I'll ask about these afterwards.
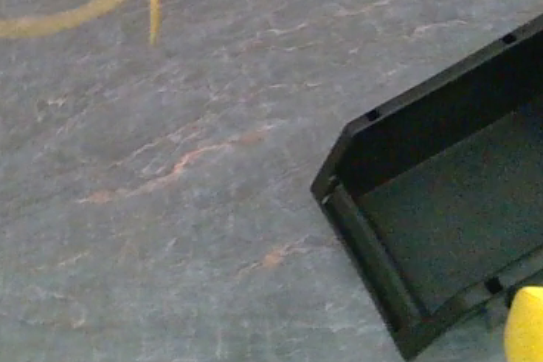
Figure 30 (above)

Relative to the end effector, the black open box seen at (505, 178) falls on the right.
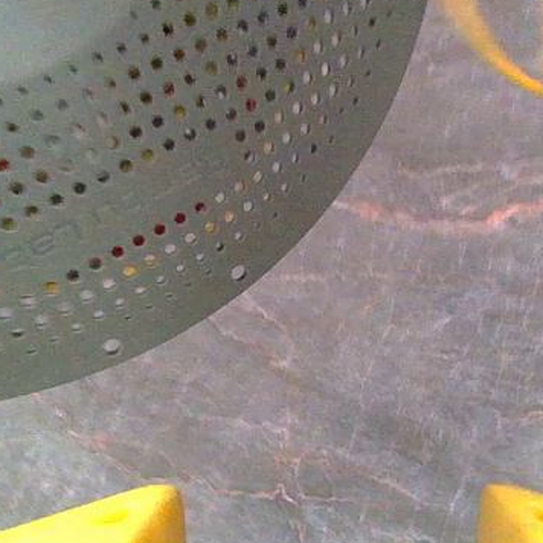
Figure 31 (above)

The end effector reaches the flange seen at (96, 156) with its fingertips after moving 4 cm left, 5 cm up and 3 cm forward.
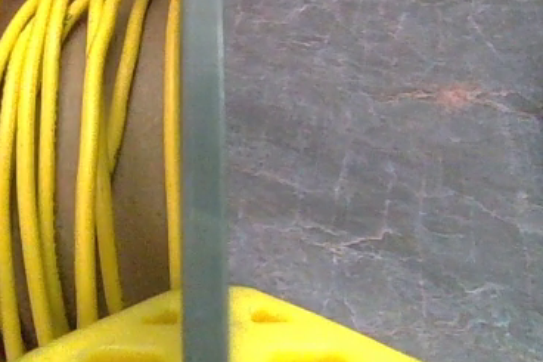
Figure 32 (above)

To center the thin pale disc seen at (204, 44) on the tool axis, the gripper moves 0 cm left and 5 cm up.
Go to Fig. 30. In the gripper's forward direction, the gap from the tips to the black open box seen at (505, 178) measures 24 cm.
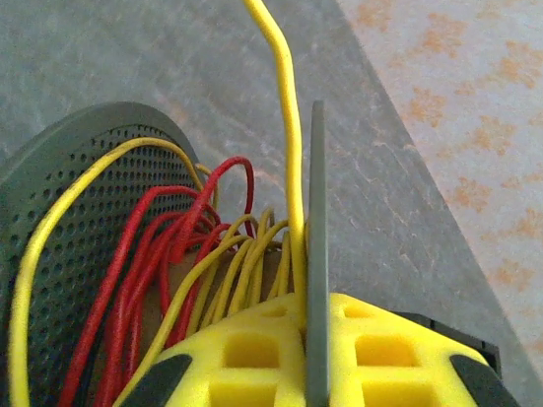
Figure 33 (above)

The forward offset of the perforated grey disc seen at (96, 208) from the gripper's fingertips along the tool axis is 3 cm.
